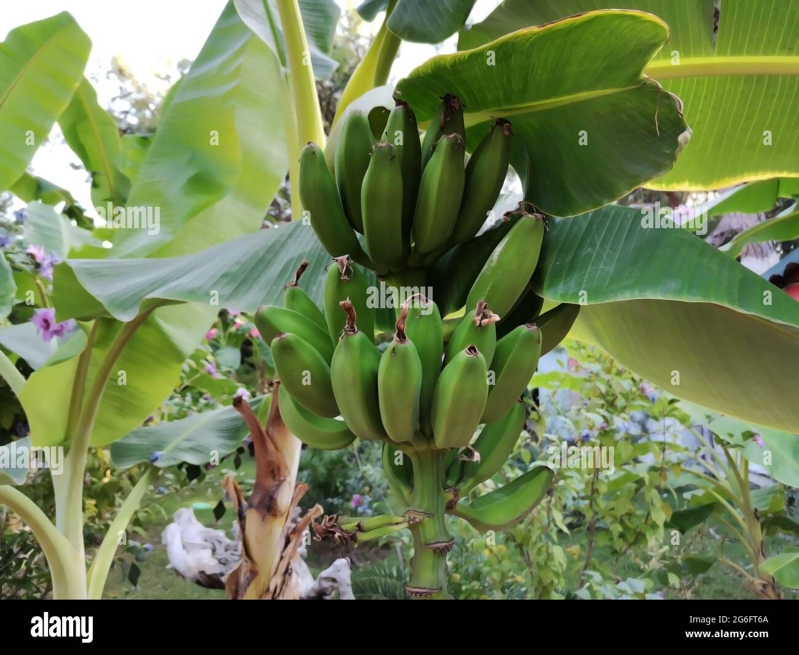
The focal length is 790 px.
Query: Need depth of the banana bunch near (434, 325) from the camera.
Result: Close to 26.0 in.
Query: From where this photo was taken, how far away is the banana stem near (429, 526)?
Result: 25.4 in, roughly.
Query: What depth would a depth sensor at the camera report for the point at (715, 147)?
Result: It's roughly 37.9 in from the lens.
Query: Is distance camera to the large green banana leaf near (566, 104) smaller than 67 in?
Result: yes
Query: Identify whichever of the point at (725, 52) and the point at (558, 153) lies farther from the camera.
Result: I'd go with the point at (725, 52).
